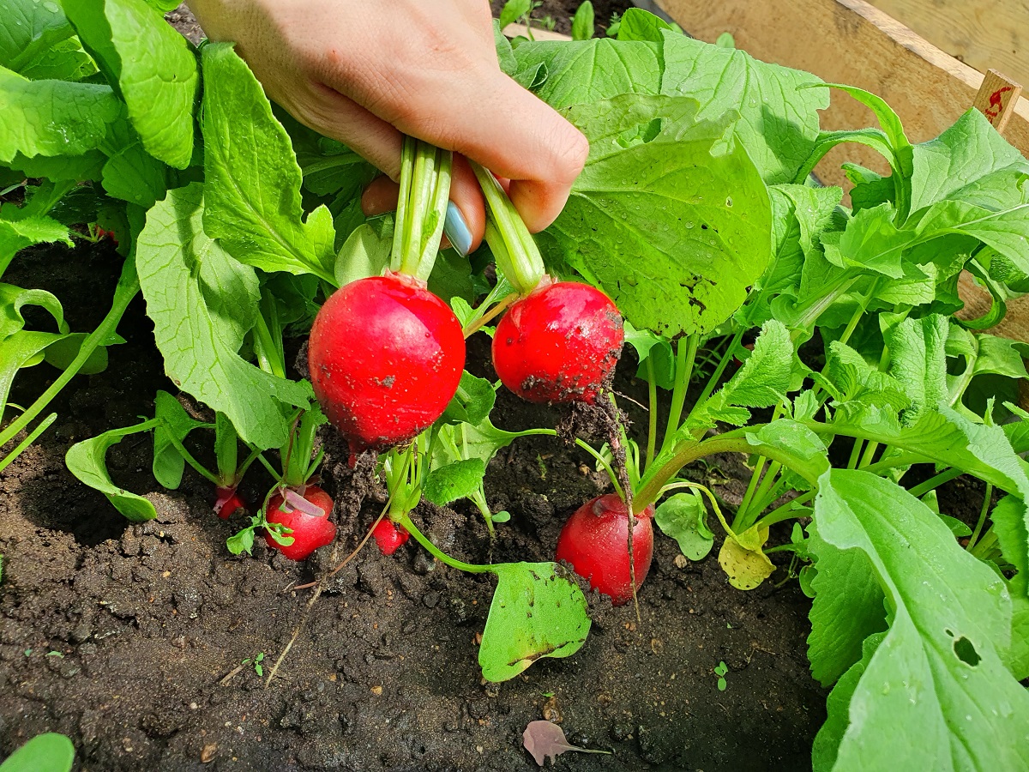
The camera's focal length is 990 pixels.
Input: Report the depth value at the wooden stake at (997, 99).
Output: Around 40.4 cm.
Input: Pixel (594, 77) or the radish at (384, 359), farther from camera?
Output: Pixel (594, 77).
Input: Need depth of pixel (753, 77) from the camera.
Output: Around 35.5 cm.
